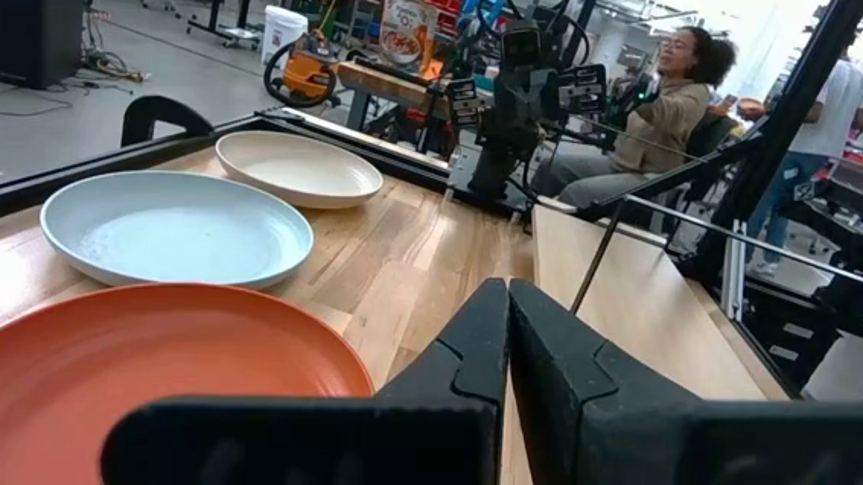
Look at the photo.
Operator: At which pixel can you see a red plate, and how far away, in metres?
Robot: [145, 364], 0.292 metres
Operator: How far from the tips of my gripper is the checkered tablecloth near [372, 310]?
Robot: Not visible
